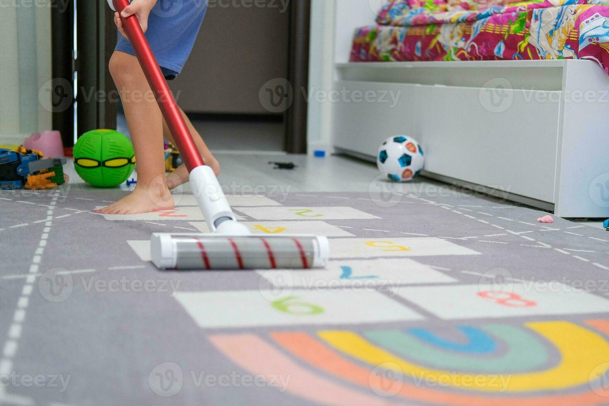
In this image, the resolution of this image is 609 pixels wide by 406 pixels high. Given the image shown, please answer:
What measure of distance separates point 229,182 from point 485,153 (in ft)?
3.03

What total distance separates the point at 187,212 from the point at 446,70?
1.32m

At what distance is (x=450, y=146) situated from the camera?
2.57 m

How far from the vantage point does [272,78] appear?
399cm

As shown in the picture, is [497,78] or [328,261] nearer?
[328,261]

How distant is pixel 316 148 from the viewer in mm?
3848

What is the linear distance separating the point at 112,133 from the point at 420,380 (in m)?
1.66

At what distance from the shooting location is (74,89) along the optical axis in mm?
3348

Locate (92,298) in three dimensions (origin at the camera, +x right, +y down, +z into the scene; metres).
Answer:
(-0.32, 0.14, 1.04)

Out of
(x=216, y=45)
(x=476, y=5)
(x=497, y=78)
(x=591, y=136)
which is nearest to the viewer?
(x=591, y=136)

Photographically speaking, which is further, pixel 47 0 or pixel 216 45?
pixel 216 45

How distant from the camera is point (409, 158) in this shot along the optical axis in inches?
104

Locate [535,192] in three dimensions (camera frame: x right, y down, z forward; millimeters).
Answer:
(692, -32, 2080)

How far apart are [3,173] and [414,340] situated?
1.63 m

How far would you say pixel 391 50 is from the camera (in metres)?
3.15

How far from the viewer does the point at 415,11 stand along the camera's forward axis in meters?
3.07

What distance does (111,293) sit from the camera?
107 cm

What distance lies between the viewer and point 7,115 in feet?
11.2

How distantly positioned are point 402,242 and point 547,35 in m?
0.91

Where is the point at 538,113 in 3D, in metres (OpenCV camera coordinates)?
(0.69, -0.26, 2.05)

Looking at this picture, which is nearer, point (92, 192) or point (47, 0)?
point (92, 192)

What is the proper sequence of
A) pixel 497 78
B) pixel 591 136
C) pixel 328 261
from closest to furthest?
pixel 328 261
pixel 591 136
pixel 497 78

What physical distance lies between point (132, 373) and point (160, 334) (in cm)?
12
